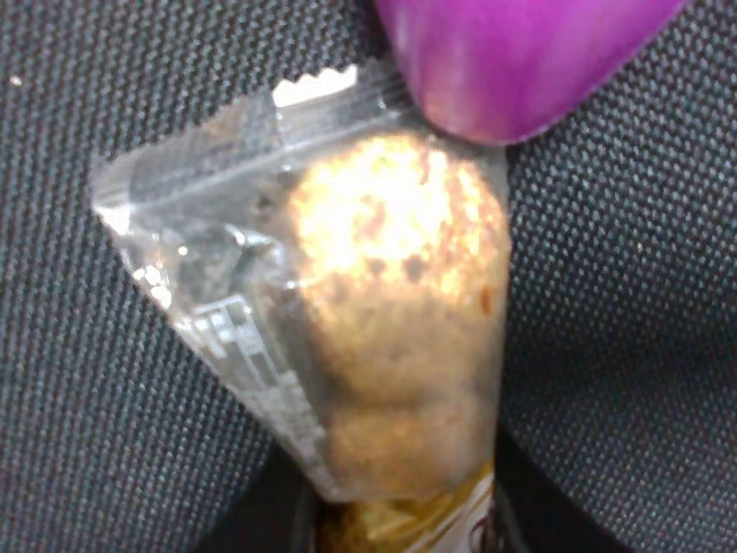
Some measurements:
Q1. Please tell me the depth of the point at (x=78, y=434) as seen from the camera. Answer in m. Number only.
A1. 0.126

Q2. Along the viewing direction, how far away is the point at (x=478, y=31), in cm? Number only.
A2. 6.9

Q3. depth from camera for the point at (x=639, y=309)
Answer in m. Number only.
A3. 0.119

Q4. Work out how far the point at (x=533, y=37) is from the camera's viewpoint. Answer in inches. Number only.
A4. 2.7

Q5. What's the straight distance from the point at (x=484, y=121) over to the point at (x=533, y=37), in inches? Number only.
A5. 0.5

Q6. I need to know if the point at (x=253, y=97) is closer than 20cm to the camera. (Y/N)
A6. Y.

